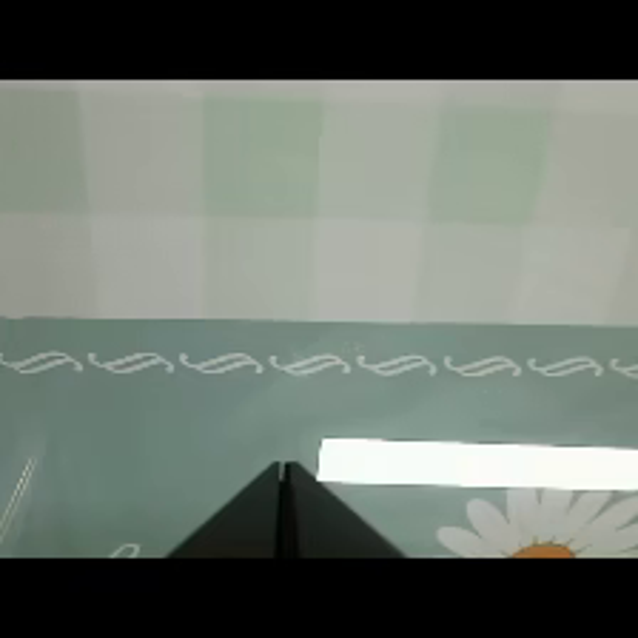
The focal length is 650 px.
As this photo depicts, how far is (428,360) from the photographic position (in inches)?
10.91

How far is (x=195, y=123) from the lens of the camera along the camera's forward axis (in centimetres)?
22.9

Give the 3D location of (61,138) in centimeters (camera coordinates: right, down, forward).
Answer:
(-7.5, -7.5, 22.8)

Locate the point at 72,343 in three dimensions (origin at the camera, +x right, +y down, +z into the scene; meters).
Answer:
(-0.083, -0.005, 0.264)

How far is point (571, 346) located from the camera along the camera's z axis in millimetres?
276

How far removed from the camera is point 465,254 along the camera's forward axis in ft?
0.842

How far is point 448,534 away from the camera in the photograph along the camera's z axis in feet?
1.055

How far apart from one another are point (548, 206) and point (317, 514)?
164mm

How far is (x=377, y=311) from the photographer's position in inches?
10.46

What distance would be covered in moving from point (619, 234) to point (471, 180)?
6.5 cm

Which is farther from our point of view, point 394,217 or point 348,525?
point 394,217

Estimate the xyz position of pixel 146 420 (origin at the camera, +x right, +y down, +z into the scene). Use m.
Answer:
(-0.057, 0.029, 0.283)

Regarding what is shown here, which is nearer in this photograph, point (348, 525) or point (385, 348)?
point (348, 525)

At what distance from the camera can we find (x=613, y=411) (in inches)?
11.41

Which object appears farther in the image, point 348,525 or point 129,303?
point 129,303

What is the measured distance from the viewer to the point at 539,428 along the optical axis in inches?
11.56

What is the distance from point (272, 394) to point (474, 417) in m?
0.091

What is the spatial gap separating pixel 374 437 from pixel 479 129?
0.135m

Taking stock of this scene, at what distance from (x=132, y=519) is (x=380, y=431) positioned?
123 millimetres

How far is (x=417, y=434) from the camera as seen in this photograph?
294mm

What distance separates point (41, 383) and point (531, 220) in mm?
207
